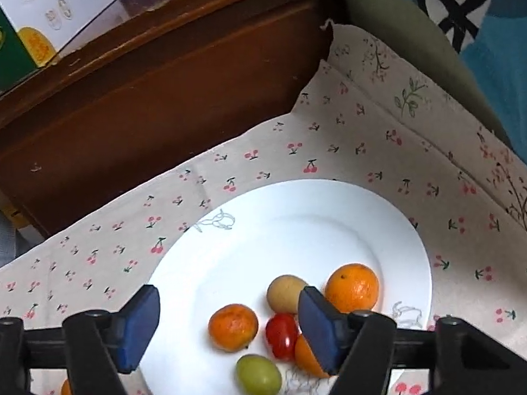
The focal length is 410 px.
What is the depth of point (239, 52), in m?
0.388
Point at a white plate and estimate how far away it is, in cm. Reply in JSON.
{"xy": [396, 231], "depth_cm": 25.2}
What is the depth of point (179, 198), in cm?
39.5
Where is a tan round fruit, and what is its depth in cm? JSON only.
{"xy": [286, 293], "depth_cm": 24.0}
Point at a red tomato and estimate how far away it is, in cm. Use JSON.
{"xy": [282, 337], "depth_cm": 22.5}
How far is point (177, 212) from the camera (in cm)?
38.2
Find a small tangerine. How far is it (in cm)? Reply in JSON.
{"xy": [233, 327], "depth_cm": 23.6}
